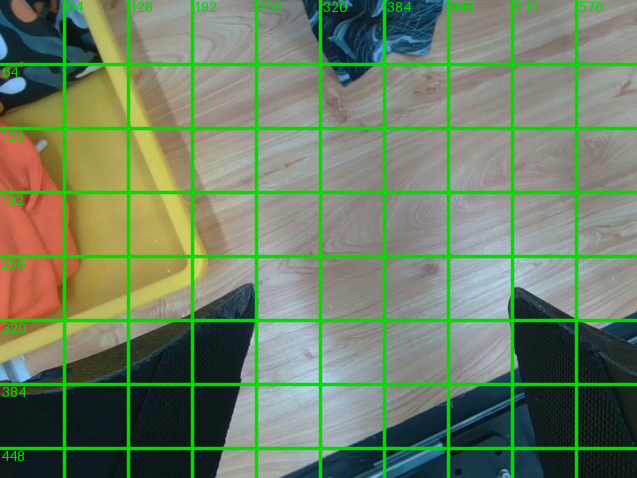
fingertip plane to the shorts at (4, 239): 11.2 centimeters
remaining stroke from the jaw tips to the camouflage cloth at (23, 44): 23.0 centimeters
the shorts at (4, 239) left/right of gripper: left
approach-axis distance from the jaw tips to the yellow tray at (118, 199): 18.0 centimeters
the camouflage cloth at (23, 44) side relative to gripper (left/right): left
